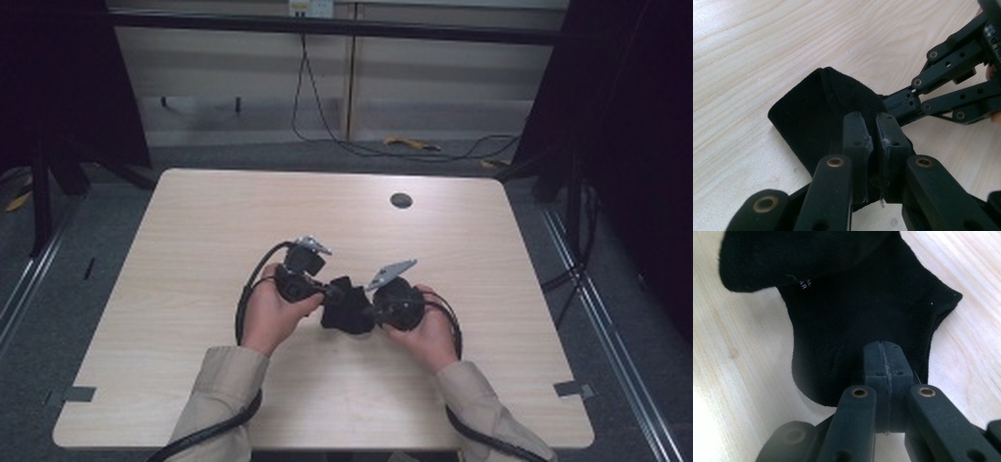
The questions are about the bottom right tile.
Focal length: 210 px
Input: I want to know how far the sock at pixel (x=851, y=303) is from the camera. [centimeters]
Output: 11.1 centimeters
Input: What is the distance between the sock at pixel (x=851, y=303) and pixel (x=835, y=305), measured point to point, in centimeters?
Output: 0.8 centimeters
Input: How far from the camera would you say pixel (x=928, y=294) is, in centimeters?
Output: 11.3 centimeters
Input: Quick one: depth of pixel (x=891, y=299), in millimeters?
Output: 113 millimeters
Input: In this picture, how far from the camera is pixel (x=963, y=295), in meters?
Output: 0.129 meters
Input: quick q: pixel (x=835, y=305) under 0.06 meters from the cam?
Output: no
